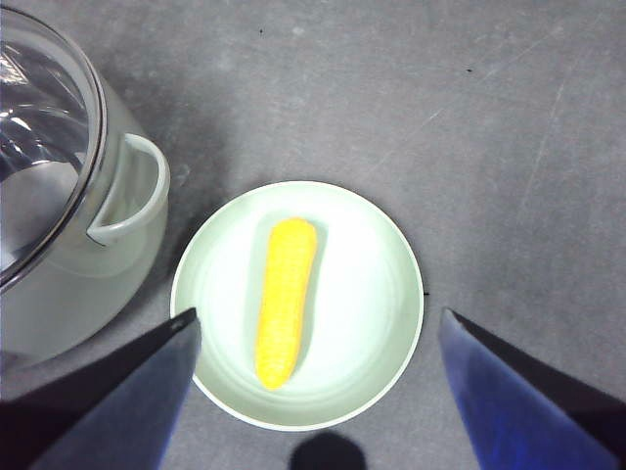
If someone viewed this photo upside down, would the corn look higher than the lid to them? yes
In image terms, which way, right or left, should the gripper shift to go from the lid over to the corn? right
If the picture were flipped upside down, would the corn be above the lid? yes
If the camera photo were rotated 180 degrees, which side of the lid would the corn appear on: left or right? left
